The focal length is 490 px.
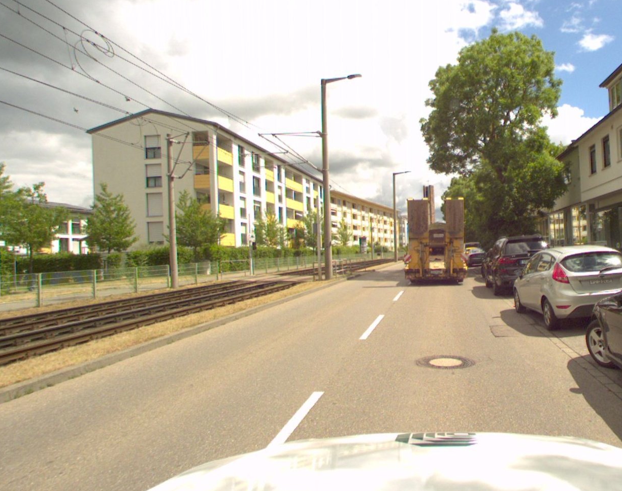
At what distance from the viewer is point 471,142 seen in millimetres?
24465

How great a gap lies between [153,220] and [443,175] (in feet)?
102

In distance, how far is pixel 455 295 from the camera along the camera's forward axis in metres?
14.8

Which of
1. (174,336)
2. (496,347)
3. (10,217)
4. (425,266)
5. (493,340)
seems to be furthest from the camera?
(10,217)

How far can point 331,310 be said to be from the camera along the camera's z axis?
40.9 feet

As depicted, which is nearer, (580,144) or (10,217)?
(580,144)

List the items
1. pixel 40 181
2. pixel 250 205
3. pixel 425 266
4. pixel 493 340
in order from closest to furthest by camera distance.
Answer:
pixel 493 340 → pixel 425 266 → pixel 40 181 → pixel 250 205

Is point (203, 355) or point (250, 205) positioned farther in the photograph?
point (250, 205)

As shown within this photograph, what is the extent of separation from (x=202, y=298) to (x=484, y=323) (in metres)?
12.0

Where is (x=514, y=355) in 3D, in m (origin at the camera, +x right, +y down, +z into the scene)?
(2.84, 1.52, 6.38)

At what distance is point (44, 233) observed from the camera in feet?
83.2

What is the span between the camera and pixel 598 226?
75.0 feet

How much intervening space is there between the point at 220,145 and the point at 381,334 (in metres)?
48.0

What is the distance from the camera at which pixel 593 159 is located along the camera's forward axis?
850 inches

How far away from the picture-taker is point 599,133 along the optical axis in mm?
20086

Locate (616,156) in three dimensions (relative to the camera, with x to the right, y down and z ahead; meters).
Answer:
(12.71, -3.67, 18.17)

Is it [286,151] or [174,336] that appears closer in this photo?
[174,336]

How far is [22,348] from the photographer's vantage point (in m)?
11.1

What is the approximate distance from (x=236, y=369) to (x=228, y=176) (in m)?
48.3

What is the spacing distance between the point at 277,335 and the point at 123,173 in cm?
4676

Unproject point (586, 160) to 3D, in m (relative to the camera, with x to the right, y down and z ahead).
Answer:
(13.68, -4.21, 21.99)

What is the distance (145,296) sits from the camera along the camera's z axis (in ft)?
74.3

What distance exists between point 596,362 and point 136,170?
50.8 meters
